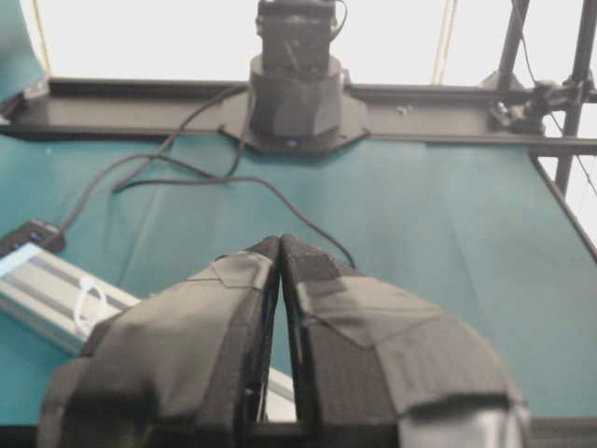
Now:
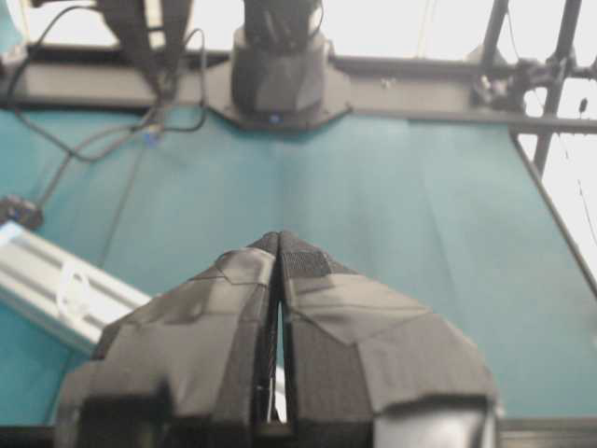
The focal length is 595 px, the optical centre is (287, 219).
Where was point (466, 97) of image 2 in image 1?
[484, 121]
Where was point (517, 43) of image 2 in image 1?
[532, 68]
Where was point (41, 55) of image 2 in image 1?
[61, 89]
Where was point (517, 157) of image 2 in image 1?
[537, 177]
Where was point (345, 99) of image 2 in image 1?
[362, 124]
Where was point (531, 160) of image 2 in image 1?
[552, 179]
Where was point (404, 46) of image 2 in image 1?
[419, 80]
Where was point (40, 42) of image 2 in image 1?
[61, 77]
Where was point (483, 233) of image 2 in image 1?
[507, 250]
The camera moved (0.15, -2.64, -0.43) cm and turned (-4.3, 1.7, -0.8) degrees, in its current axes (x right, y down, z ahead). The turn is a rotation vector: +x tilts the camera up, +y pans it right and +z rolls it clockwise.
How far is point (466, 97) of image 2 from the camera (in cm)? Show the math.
In image 1: (484, 121)
Lens distortion: small
Corrected for the turn = (484, 121) rotated by (4.3, -1.7, 0.8) degrees = (469, 78)
Shift in y = 78 − 97 = -19 px
Pixels from centre = 78 − 219 = -141 px
Depth = (focal length × move down − pixels from centre × move ahead) / shift = (595 × (-2.64) − (-141) × (-0.43)) / (-19) = (-1570.8 − 60.63) / (-19) = -1631.43 / (-19) = 85.9 cm
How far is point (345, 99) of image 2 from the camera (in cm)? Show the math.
In image 1: (362, 124)
Lens distortion: small
Corrected for the turn = (362, 124) rotated by (4.3, -1.7, 0.8) degrees = (347, 79)
Shift in y = 79 − 99 = -20 px
Pixels from centre = 79 − 219 = -140 px
Depth = (focal length × move down − pixels from centre × move ahead) / shift = (595 × (-2.64) − (-140) × (-0.43)) / (-20) = (-1570.8 − 60.2) / (-20) = -1631 / (-20) = 81.5 cm
